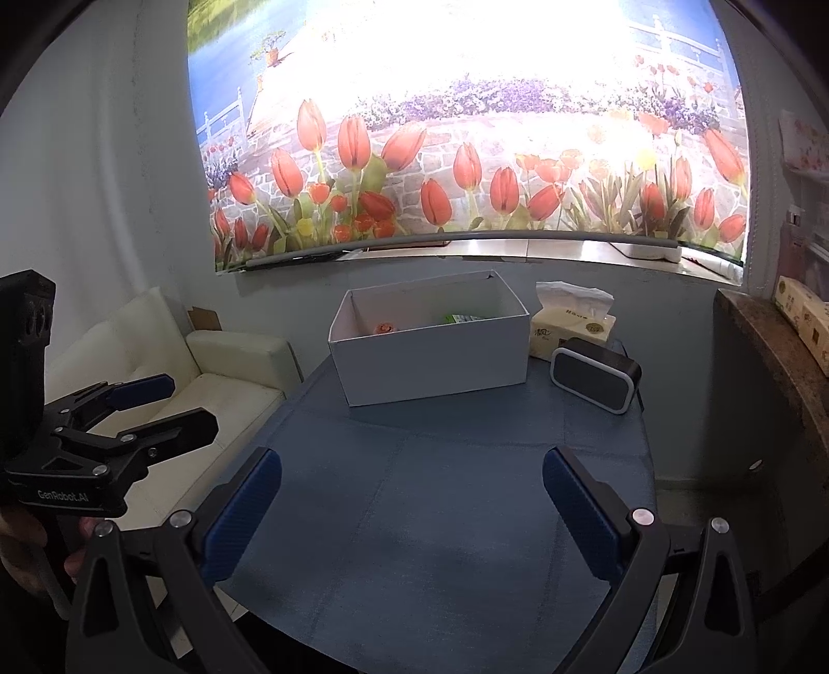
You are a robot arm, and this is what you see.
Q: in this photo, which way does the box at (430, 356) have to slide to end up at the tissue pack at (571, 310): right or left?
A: right
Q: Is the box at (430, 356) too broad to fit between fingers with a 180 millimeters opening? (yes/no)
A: yes
